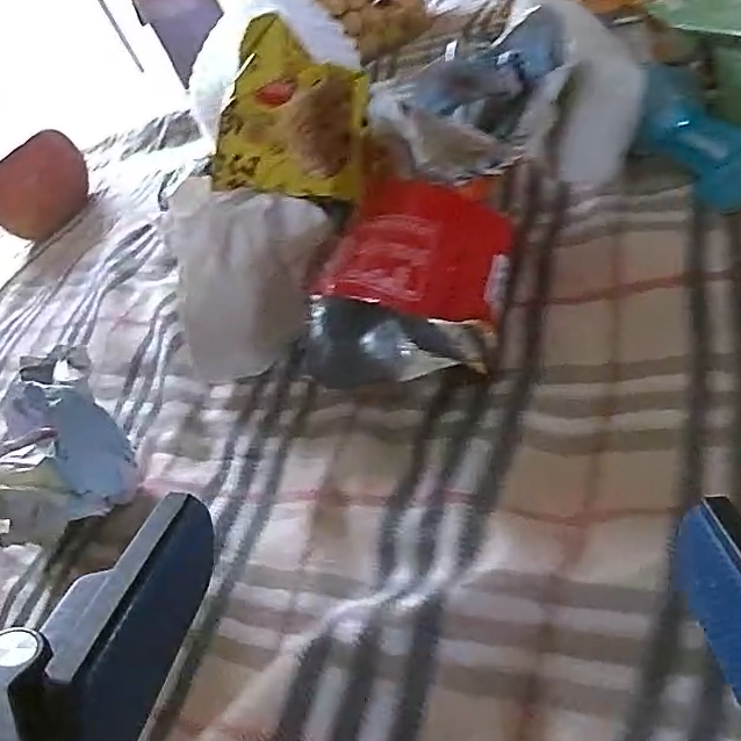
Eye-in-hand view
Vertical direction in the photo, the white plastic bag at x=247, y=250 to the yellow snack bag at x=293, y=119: up.
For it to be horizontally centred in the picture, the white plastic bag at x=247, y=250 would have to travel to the right.
